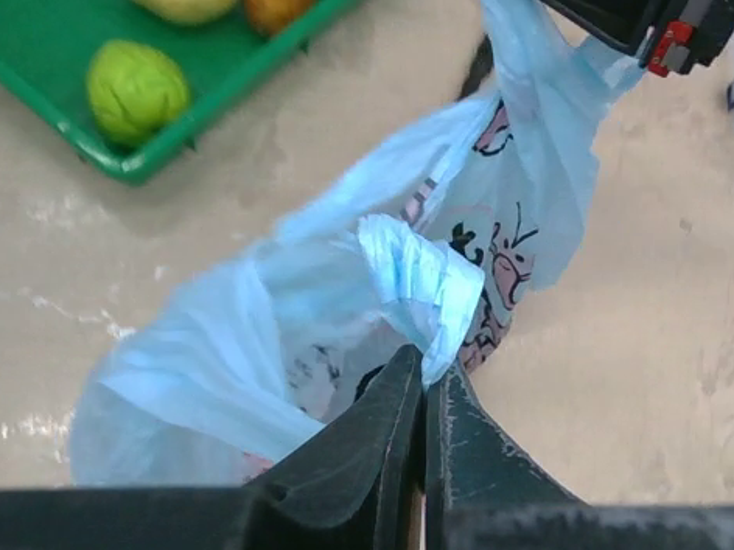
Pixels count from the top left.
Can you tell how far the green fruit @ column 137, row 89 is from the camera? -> 43.7 centimeters.
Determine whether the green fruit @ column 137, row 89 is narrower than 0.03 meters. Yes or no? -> No.
